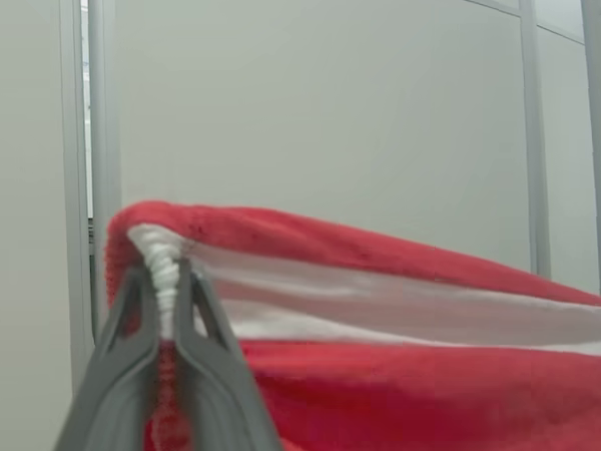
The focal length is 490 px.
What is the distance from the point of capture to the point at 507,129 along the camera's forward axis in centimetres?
116.9

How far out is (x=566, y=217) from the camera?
124.3 centimetres

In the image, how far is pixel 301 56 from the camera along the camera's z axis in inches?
33.13

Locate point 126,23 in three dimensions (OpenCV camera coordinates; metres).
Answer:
(-0.238, -0.284, 0.655)

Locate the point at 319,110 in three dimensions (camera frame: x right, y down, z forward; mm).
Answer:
(28, -192, 862)

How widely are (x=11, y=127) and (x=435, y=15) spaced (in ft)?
2.734

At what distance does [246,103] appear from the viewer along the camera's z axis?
2.542 ft

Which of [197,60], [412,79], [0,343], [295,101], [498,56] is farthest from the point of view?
[498,56]

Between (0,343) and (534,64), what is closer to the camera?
(0,343)

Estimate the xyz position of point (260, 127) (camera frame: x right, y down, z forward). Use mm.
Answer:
(-63, -154, 790)

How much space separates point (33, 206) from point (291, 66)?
0.477 metres

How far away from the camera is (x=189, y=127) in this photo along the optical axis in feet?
2.336

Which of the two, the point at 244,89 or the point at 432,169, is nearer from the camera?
the point at 244,89

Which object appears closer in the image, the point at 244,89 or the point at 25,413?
the point at 25,413

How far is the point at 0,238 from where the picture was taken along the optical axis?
526 mm

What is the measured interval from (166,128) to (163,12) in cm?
16.9

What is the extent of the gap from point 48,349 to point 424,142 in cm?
76.9

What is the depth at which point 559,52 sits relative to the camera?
4.107 ft

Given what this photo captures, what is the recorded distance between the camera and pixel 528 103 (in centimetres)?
119.5

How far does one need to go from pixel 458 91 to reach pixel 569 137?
34.3 centimetres

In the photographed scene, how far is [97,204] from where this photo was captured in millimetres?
614

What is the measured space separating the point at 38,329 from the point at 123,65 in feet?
1.230

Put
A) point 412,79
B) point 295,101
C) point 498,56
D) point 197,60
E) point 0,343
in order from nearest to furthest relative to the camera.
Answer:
point 0,343 < point 197,60 < point 295,101 < point 412,79 < point 498,56
